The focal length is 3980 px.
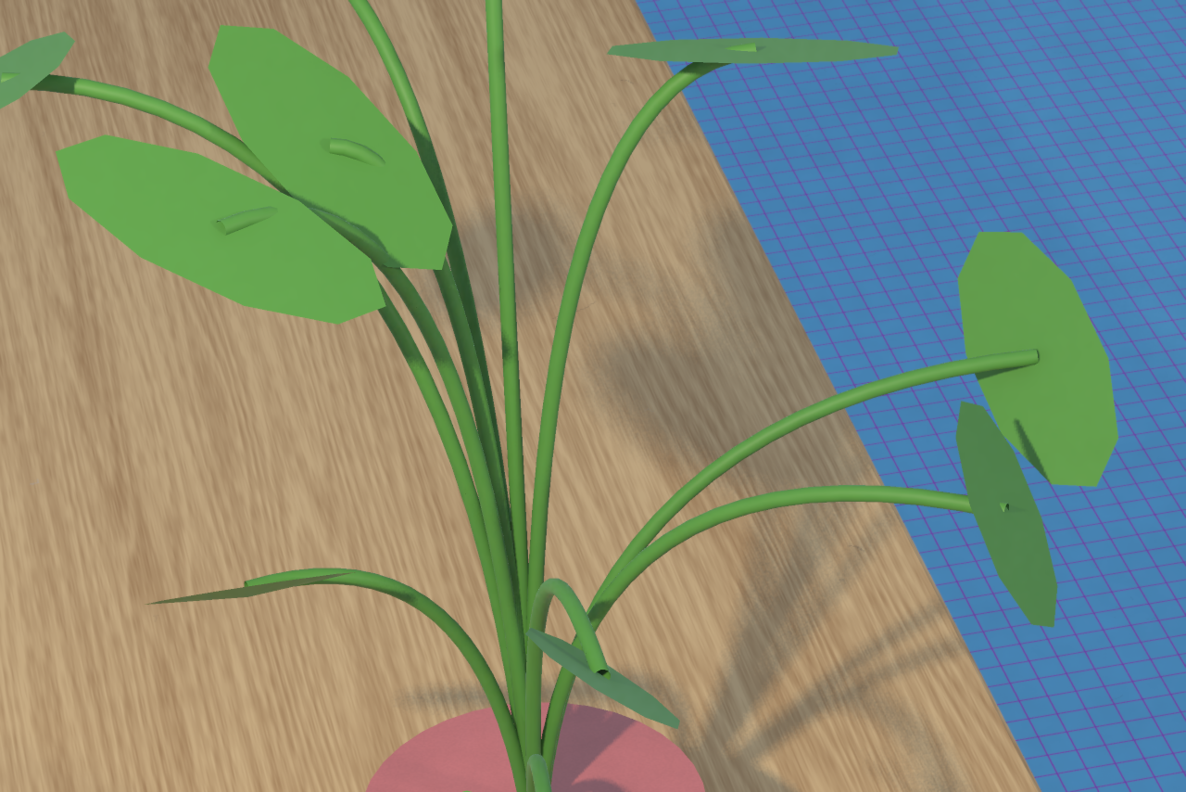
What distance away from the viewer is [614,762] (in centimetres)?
105.4

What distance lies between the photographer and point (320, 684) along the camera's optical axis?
1220mm

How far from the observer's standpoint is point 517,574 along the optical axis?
99.7 cm

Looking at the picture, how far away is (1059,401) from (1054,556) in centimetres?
157.6

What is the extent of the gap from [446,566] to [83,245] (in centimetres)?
24.6

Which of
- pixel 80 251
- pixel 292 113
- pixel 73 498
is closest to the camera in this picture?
pixel 292 113

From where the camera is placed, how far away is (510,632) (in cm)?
100.1

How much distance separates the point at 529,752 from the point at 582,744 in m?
0.043

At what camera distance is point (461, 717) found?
1072mm

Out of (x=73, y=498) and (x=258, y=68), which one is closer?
(x=258, y=68)

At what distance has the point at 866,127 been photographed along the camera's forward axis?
3001 mm

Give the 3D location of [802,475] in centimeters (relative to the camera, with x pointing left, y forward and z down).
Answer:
(-6.9, 130.5, 2.6)

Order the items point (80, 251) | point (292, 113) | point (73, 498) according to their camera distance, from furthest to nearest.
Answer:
point (80, 251)
point (73, 498)
point (292, 113)

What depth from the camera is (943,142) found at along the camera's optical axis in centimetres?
297.9

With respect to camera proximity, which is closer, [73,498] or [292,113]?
[292,113]

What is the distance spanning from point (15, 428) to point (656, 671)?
0.258 metres

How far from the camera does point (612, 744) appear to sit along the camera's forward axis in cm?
106.0

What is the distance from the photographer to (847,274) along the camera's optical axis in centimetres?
282.7

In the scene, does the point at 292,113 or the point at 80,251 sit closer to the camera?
the point at 292,113

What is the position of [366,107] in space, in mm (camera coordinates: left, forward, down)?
(53, 937, -68)

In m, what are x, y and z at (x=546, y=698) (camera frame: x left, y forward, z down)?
(0.014, 1.210, 0.092)

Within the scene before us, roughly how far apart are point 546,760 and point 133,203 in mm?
219
